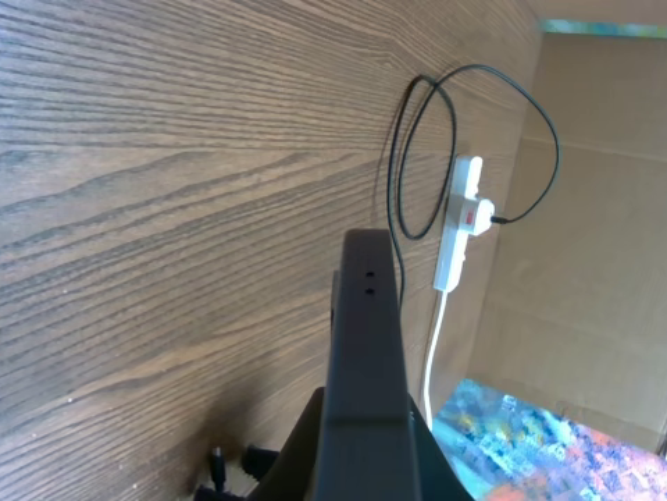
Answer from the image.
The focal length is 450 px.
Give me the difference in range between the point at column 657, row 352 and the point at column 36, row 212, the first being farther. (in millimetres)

663 millimetres

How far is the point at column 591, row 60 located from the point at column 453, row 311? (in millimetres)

563 millimetres

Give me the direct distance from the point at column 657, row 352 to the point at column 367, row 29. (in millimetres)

896 millimetres

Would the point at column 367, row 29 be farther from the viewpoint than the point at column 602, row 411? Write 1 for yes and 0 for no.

0

